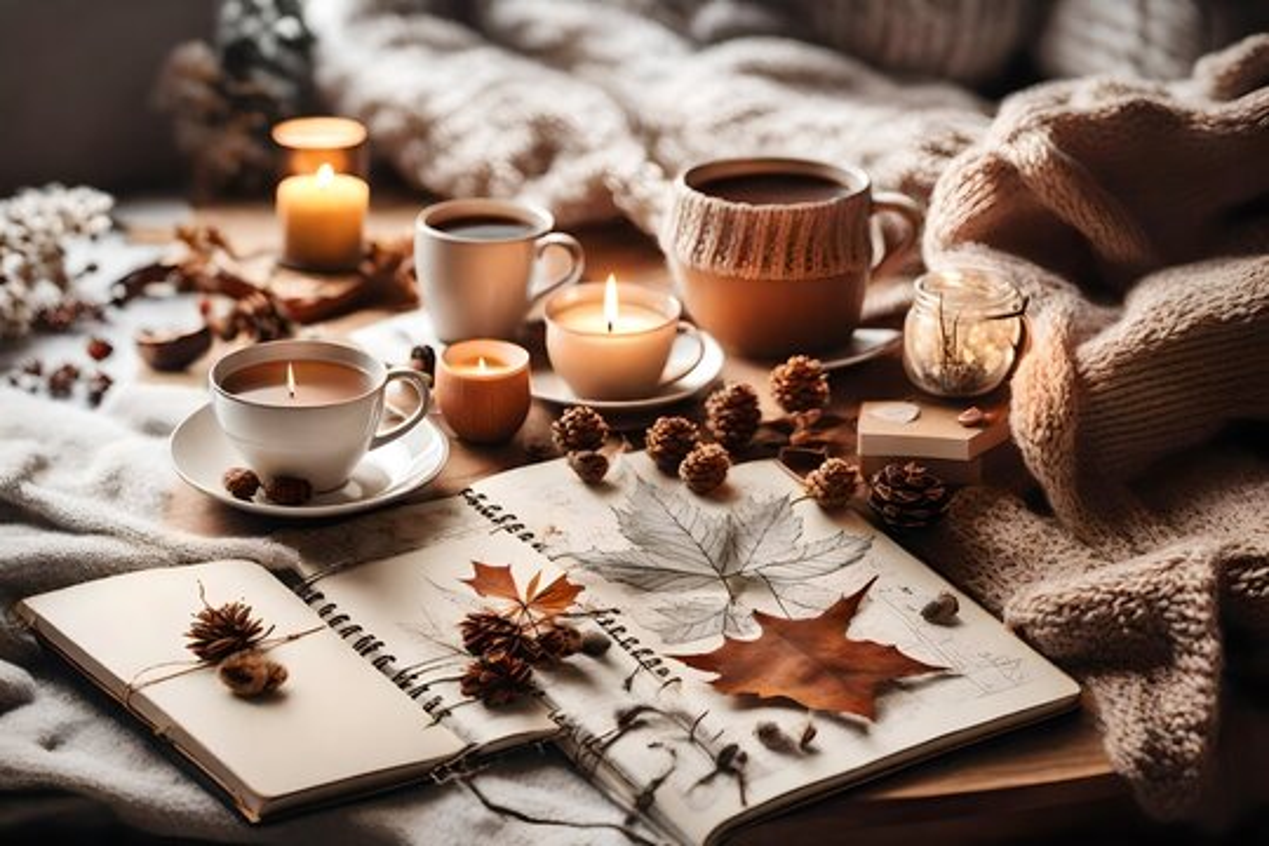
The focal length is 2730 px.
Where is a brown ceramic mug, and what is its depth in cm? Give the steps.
Position in the image: (779, 250)
Edges: (666, 254), (915, 243)
Apparent span = √((915 - 666)² + (254 - 243)²) = 249 px
Actual span ≈ 15.3 cm
Distance from the camera = focal length · actual span / apparent span = 2730 · 15.3 / 249 = 167.7 cm
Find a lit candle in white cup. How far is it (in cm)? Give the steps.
Position in the image: (616, 339)
Edges: (548, 330), (703, 351)
Apparent span = √((703 - 548)² + (351 - 330)²) = 156 px
Actual span ≈ 9.3 cm
Distance from the camera = focal length · actual span / apparent span = 2730 · 9.3 / 156 = 162.8 cm
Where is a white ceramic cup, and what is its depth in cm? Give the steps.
Position in the image: (311, 424)
Edges: (217, 419), (426, 410)
Apparent span = √((426 - 217)² + (419 - 410)²) = 209 px
Actual span ≈ 11.4 cm
Distance from the camera = focal length · actual span / apparent span = 2730 · 11.4 / 209 = 148.9 cm
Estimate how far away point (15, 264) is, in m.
1.804
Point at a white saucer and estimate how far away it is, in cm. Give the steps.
Position in the image: (348, 499)
Edges: (175, 464), (438, 473)
Apparent span = √((438 - 175)² + (473 - 464)²) = 263 px
Actual span ≈ 15.0 cm
Distance from the camera = focal length · actual span / apparent span = 2730 · 15.0 / 263 = 155.7 cm
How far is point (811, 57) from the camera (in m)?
2.028
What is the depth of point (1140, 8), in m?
1.970
